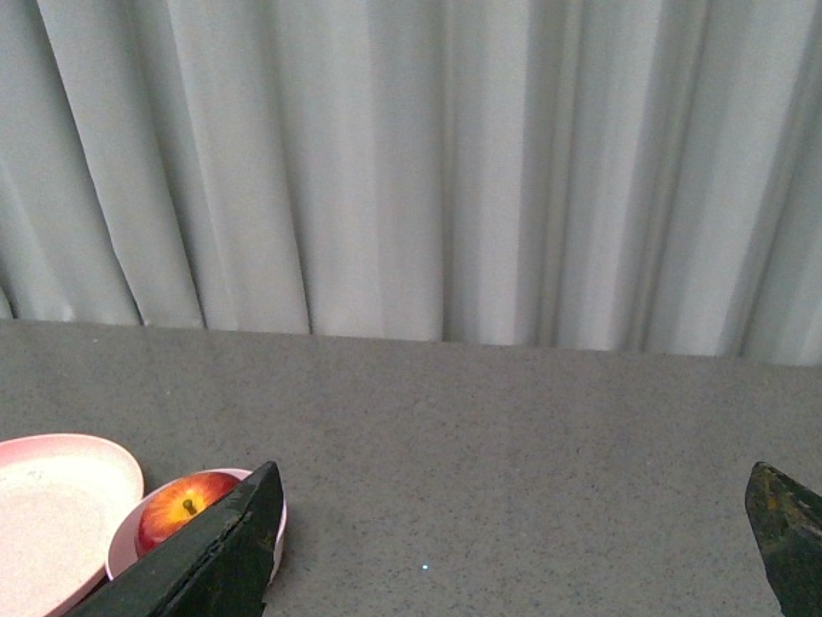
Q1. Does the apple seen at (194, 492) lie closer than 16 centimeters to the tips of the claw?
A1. No

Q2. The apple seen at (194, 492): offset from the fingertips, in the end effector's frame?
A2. Left by 19.4 centimeters, down by 21.7 centimeters, forward by 21.7 centimeters

